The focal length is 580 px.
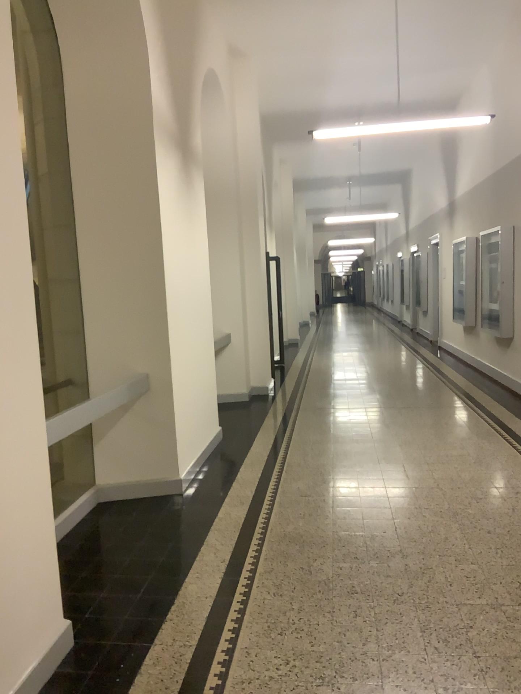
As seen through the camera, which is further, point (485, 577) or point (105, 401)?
point (105, 401)

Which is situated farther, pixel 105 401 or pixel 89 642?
pixel 105 401

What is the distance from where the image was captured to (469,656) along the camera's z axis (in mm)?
2414

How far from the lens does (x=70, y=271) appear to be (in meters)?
4.34

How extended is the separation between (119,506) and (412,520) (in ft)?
6.73

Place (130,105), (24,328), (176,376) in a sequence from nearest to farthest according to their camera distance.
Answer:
(24,328), (130,105), (176,376)

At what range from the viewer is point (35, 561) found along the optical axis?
238 cm

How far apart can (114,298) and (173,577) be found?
208cm

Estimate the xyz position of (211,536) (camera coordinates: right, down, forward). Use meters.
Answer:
(-0.30, 1.26, 3.68)

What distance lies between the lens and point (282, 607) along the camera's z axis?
283 centimetres

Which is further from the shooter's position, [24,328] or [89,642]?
[89,642]

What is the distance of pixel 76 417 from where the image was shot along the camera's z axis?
3.40 metres

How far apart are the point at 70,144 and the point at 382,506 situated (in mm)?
3421

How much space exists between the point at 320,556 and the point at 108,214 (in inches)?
110

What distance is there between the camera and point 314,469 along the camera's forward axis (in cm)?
484

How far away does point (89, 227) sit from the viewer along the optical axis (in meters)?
4.27

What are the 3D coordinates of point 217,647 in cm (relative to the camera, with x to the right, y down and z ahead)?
(-18, 135, 254)

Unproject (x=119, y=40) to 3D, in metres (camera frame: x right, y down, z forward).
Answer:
(-1.00, -2.13, 4.12)

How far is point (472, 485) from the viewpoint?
4.29 meters

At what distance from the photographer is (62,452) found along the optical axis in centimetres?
425

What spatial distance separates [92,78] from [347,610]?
383 centimetres

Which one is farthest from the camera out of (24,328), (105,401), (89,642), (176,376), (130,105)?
(176,376)

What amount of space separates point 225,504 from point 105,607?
4.59 ft
